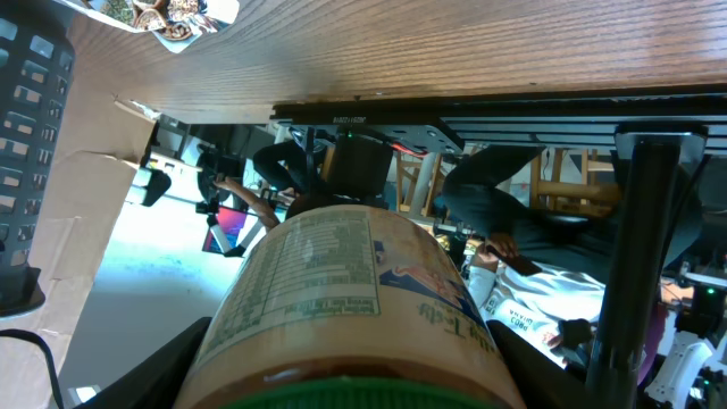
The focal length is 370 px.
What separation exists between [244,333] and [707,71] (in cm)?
25.5

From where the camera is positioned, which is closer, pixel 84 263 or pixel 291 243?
pixel 291 243

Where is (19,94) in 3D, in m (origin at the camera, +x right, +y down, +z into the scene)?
(-0.285, -0.090, 0.306)

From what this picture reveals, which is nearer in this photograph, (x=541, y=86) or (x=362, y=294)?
(x=362, y=294)

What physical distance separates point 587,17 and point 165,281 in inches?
187.98

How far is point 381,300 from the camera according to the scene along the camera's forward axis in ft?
0.212

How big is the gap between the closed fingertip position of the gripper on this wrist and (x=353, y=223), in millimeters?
31

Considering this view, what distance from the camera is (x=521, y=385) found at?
0.228 ft

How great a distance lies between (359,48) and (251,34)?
0.096 metres

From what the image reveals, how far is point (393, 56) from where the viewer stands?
0.269m

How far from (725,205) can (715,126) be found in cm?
94.1

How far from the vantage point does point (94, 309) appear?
3.618 m

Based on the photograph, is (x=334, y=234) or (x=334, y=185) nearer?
(x=334, y=234)

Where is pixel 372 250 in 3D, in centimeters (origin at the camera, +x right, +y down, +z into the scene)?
(0.3, 1.0, 7.7)

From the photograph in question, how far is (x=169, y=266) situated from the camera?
424.3 cm

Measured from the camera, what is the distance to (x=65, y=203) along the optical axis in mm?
693

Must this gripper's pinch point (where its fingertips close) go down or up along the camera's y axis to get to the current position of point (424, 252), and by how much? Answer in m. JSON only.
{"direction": "up", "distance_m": 0.024}

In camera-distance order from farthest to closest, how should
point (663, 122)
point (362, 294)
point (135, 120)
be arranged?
1. point (135, 120)
2. point (663, 122)
3. point (362, 294)

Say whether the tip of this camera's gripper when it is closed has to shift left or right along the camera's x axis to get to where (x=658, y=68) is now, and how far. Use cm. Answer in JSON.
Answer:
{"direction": "right", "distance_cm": 16.3}

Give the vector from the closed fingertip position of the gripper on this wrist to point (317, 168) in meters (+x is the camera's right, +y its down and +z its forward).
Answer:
(-0.048, -0.073, 0.323)

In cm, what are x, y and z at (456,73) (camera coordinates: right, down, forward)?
(7.0, -9.4, 26.7)

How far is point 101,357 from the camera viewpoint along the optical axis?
3675 millimetres

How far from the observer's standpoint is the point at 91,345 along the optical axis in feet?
11.764

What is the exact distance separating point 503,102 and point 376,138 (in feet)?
0.440

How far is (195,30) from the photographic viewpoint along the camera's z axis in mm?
253

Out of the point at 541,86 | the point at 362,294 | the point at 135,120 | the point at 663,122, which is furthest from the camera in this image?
the point at 135,120

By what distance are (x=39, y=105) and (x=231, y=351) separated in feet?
1.271
